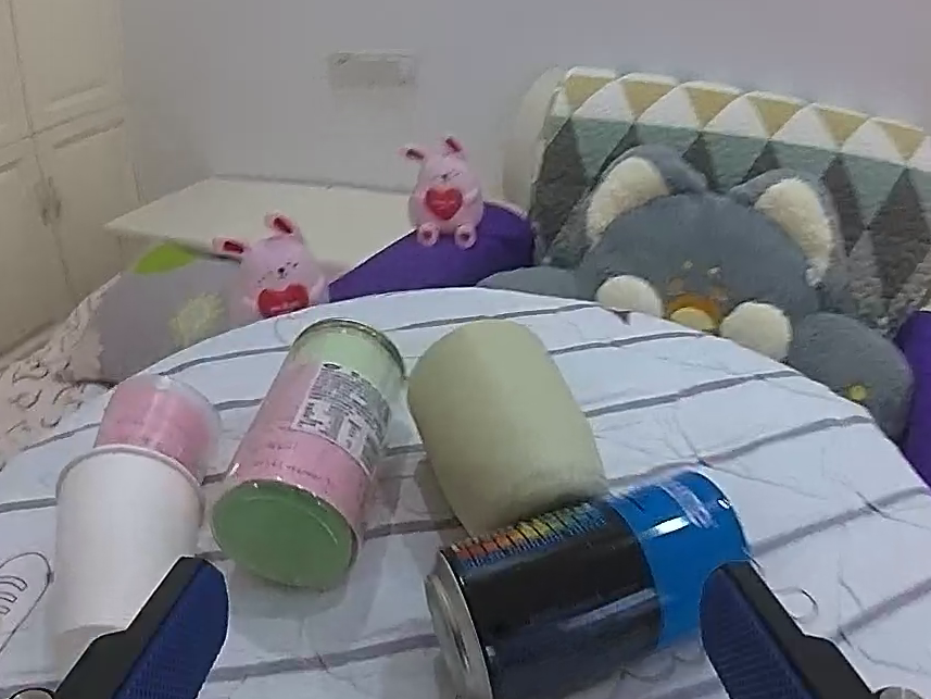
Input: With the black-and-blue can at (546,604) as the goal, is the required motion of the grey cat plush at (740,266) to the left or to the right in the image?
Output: left
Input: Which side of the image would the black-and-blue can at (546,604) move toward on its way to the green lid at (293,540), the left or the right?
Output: left
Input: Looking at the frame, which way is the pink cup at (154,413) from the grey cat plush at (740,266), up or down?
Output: down
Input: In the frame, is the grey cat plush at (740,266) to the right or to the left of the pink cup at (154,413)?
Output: right
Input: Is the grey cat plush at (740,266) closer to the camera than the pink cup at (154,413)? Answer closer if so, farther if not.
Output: farther
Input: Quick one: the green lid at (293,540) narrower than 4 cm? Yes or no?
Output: no
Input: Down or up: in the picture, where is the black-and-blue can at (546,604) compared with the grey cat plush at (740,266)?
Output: down
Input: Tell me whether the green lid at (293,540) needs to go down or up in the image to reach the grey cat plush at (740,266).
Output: up
